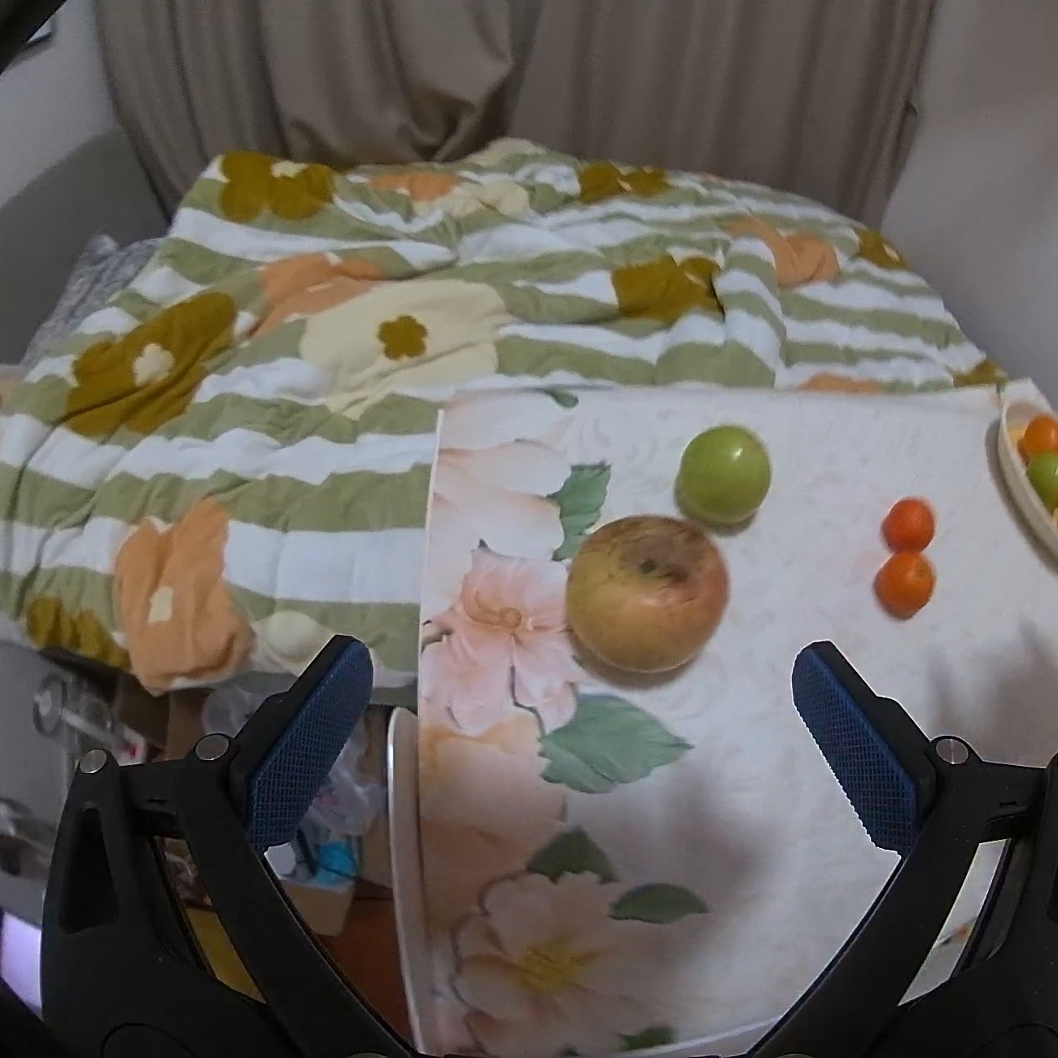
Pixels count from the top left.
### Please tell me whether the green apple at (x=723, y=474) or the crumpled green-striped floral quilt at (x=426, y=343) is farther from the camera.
The crumpled green-striped floral quilt.

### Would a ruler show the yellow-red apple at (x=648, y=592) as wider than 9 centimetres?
No.

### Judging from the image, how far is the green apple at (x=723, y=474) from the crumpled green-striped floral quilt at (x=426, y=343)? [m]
0.484 metres.

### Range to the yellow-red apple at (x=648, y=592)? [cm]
19.4 centimetres.

